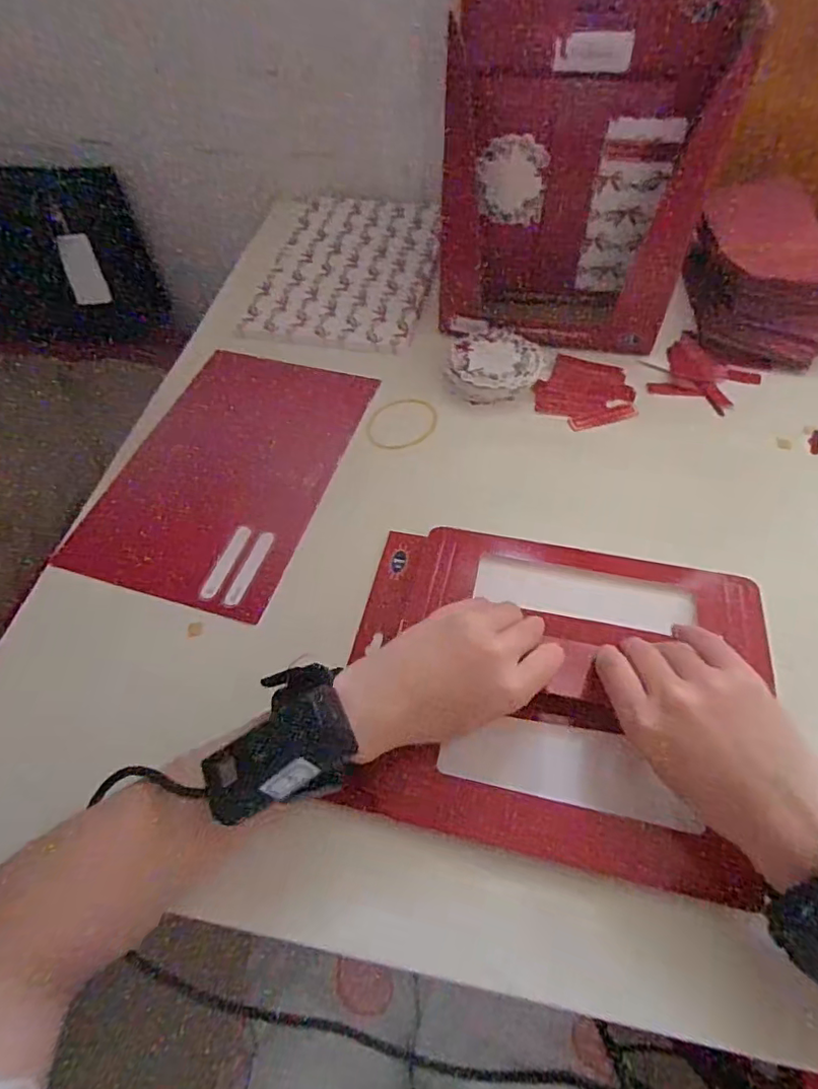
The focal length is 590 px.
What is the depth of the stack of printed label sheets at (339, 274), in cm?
62.5
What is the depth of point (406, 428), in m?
0.50
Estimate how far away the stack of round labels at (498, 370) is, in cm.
52.5
